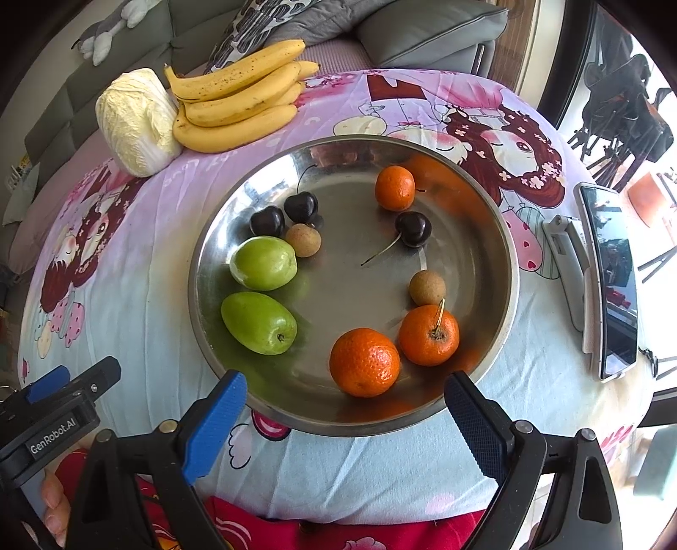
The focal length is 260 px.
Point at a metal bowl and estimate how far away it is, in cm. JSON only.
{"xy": [332, 296], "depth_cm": 18.4}
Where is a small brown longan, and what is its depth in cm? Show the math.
Position in the image: (426, 285)
Edge pixels: (408, 288), (445, 287)
Size in pixels = sqrt((445 - 408)^2 + (288 - 287)^2) = 37 px
True size: about 2.4 cm
Distance = focal length * true size / size in pixels = 260 * 2.4 / 37 = 16.9 cm
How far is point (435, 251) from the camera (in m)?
0.187
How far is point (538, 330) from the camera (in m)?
0.151
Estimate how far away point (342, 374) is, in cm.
13.7
